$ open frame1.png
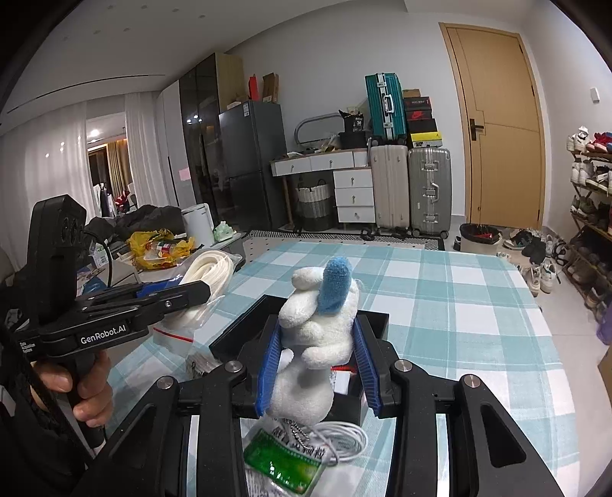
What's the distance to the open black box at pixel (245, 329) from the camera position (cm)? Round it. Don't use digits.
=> twenty-nine centimetres
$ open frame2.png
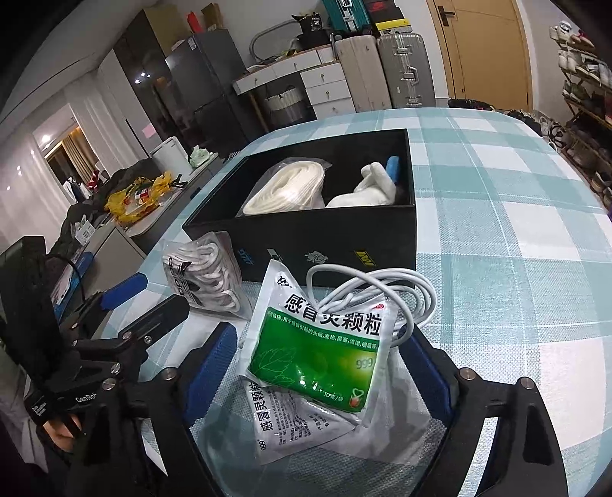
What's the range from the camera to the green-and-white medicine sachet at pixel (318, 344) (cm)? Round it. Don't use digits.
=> eleven centimetres
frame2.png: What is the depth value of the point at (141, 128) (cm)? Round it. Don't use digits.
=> two hundred six centimetres
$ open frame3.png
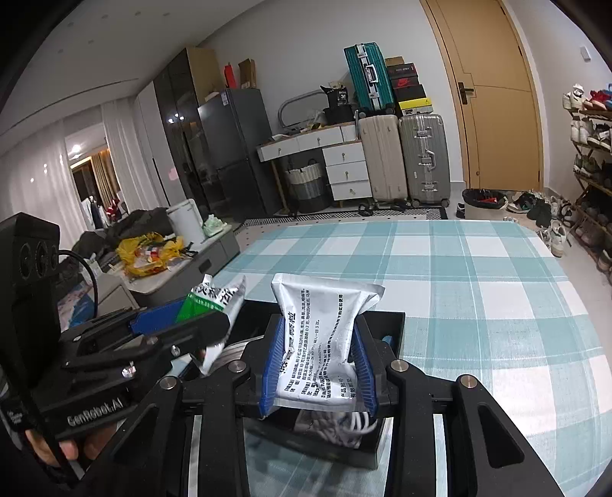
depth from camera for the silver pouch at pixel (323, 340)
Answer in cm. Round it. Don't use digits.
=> twelve centimetres
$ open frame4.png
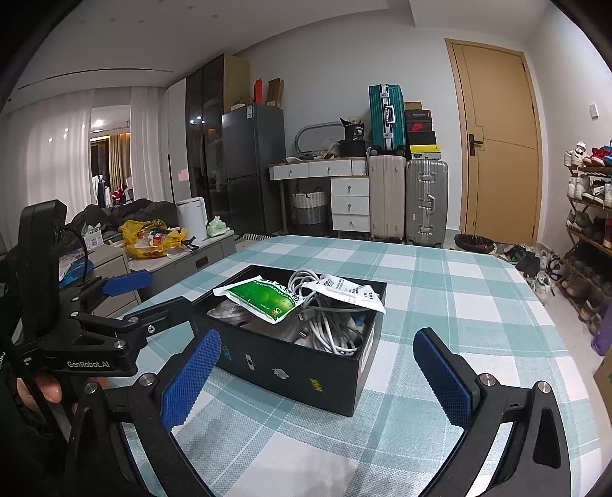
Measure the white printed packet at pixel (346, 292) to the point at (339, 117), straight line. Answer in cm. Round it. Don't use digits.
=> two hundred forty-four centimetres
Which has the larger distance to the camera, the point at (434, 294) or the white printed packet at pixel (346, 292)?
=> the point at (434, 294)
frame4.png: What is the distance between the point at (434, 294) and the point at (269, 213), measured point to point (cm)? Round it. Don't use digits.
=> two hundred twenty-four centimetres
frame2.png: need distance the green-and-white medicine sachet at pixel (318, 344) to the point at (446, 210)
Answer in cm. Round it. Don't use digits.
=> seventeen centimetres
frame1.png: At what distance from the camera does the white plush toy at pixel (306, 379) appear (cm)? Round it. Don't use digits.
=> eleven centimetres
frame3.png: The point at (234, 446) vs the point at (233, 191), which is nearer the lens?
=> the point at (234, 446)
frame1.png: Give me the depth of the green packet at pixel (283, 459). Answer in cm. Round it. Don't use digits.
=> fourteen centimetres
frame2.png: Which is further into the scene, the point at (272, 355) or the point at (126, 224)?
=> the point at (126, 224)
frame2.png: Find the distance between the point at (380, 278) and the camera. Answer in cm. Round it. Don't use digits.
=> twelve centimetres
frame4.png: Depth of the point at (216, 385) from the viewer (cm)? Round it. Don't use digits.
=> twenty centimetres
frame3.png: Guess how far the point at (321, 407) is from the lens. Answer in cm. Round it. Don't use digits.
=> ten centimetres
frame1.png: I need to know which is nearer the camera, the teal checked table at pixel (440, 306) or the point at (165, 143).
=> the teal checked table at pixel (440, 306)
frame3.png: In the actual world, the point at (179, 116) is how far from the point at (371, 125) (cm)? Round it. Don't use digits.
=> two hundred twenty-seven centimetres
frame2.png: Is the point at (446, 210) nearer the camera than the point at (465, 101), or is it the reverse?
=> the point at (446, 210)
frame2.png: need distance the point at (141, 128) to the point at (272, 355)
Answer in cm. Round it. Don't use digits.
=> three hundred fifty-eight centimetres
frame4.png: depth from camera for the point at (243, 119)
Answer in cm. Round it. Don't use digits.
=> two hundred centimetres
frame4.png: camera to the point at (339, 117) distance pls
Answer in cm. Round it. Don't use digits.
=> two hundred seven centimetres
